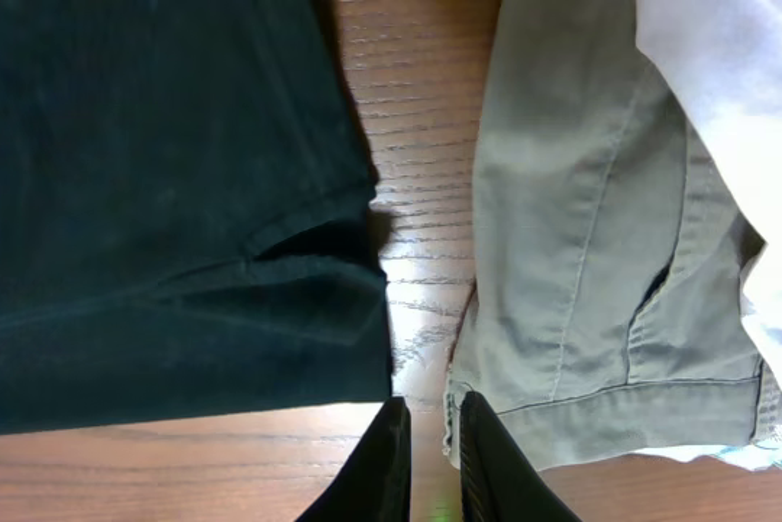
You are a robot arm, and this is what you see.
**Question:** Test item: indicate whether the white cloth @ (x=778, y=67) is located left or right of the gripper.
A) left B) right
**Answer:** B) right

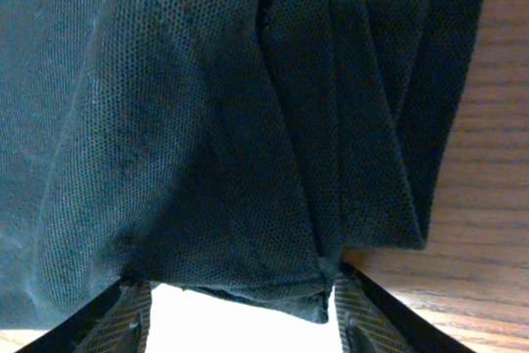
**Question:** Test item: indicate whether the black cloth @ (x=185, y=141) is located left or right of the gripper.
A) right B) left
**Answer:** B) left

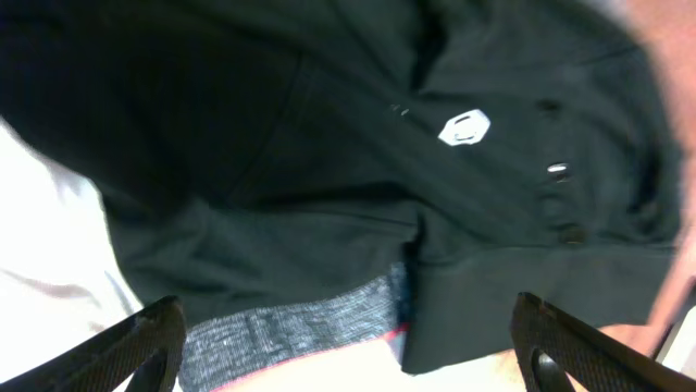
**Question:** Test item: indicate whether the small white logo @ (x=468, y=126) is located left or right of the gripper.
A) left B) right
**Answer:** B) right

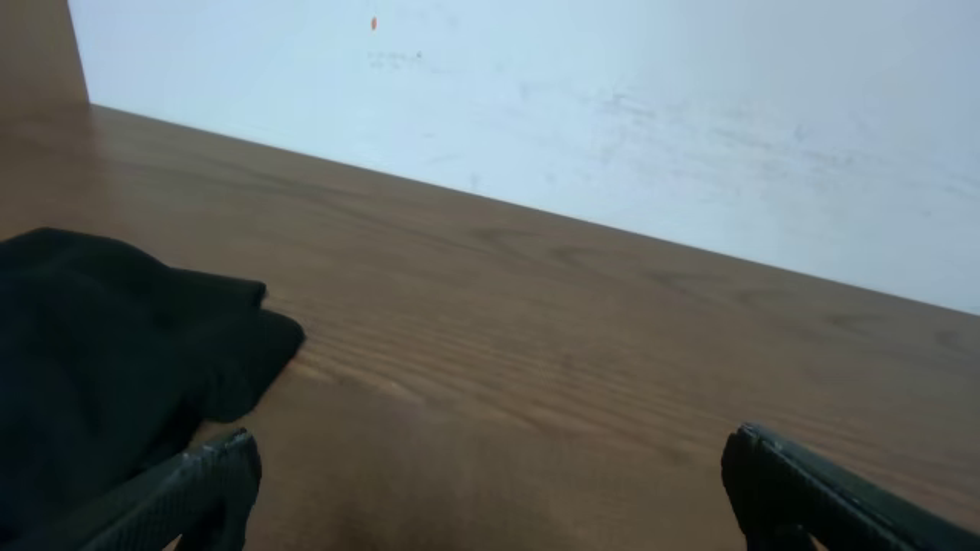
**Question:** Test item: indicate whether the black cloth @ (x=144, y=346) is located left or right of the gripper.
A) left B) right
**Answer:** A) left

